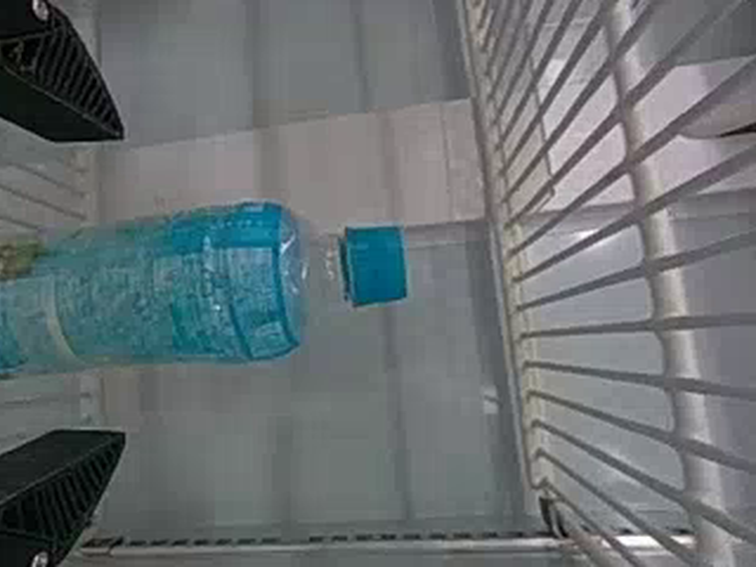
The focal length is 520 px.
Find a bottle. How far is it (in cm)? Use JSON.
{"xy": [187, 287], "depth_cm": 18.5}
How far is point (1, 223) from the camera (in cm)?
31.8
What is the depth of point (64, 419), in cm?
32.5
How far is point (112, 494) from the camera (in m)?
0.35
